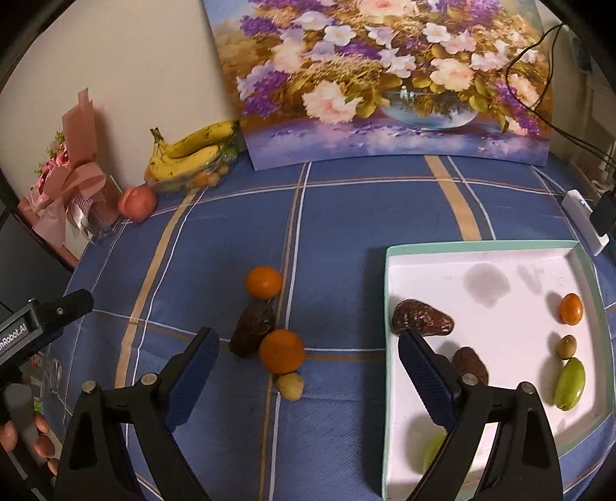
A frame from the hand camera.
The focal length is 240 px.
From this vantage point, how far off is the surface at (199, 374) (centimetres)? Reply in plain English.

Somewhere near 8.2 cm.

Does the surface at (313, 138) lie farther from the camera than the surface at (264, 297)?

Yes

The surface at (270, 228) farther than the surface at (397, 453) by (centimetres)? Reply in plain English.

About 16.6 cm.

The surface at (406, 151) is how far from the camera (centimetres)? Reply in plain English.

I'd estimate 32.9 cm.

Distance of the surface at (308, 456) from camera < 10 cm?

No

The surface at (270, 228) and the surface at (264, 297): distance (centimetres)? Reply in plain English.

My estimate is 10.5 cm.

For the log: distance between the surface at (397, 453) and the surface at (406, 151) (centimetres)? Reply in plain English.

Straight line: 40.0 cm.

